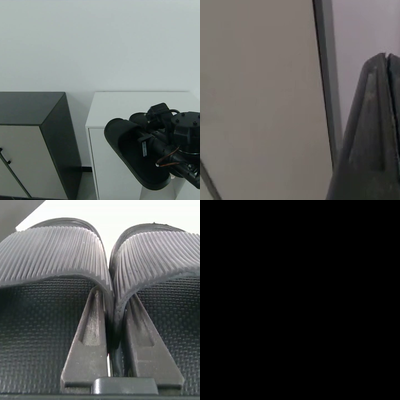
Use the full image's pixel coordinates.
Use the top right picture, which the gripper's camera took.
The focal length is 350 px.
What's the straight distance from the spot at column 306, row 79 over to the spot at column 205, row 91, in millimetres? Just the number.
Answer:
149
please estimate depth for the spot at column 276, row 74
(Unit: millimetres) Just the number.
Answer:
507
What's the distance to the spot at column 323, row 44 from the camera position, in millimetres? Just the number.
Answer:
467
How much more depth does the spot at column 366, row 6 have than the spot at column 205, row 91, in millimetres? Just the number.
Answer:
171
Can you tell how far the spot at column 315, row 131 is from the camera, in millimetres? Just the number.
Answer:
583
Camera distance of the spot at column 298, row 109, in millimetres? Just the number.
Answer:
550
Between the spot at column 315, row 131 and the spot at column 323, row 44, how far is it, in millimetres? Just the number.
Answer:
173
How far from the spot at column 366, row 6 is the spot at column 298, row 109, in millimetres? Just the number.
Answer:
299
